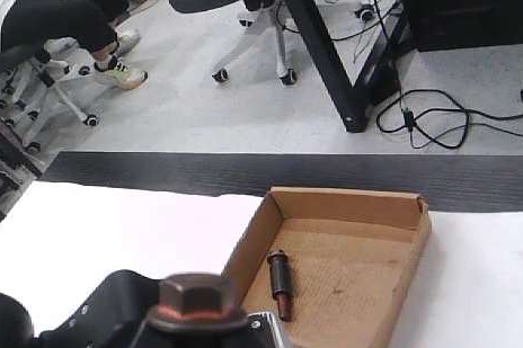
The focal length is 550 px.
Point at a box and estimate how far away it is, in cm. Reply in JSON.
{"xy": [353, 243], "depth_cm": 51.6}
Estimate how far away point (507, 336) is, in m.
0.40
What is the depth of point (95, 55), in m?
2.63
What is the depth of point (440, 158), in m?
0.54
